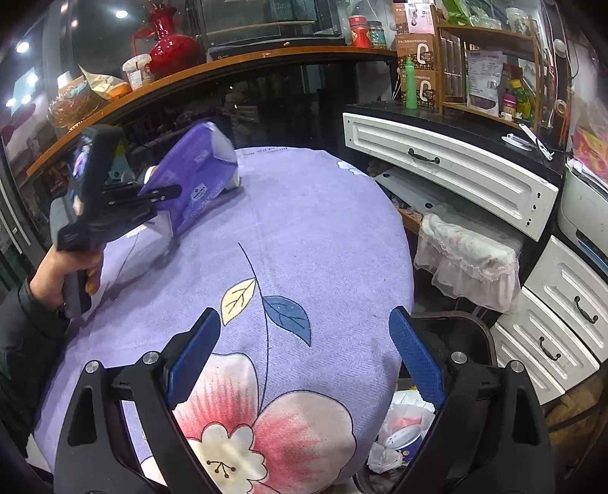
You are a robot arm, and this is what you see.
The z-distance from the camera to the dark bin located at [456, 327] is 32 cm.
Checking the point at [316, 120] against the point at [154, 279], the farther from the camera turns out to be the point at [316, 120].
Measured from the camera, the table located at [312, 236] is 25 cm away.
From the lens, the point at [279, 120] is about 144 cm away.
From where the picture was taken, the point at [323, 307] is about 18 cm away.
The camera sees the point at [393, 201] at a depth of 84 cm.
